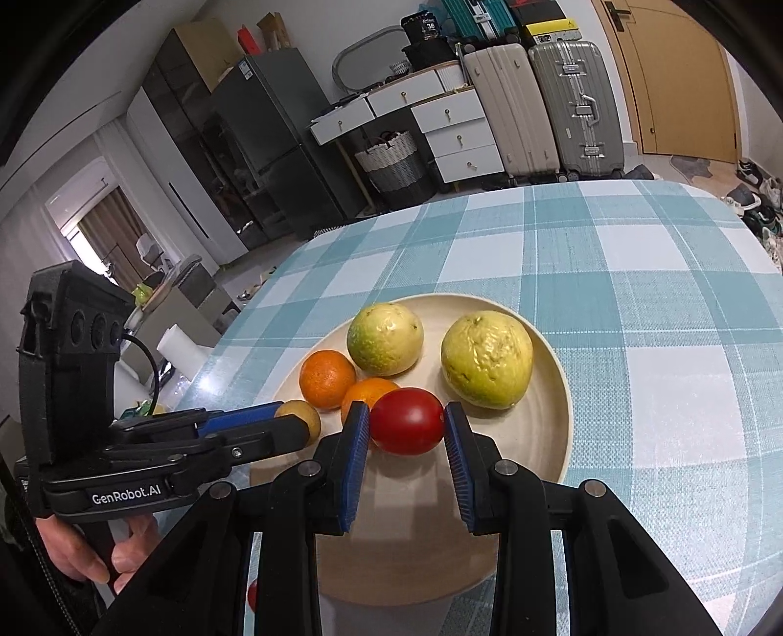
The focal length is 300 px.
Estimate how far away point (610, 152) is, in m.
1.131
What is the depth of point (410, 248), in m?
0.344
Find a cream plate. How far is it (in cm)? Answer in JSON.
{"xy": [409, 548], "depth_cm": 12.7}
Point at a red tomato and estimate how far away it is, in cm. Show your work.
Location: (406, 420)
Opposite edges: (406, 387), (406, 455)
Apparent size = 455 − 387 = 68 px
True size ≈ 2.8 cm
Distance from the camera = focal length × true size / apparent size = 300 × 2.8 / 68 = 12.4 cm
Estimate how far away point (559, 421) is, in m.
0.126
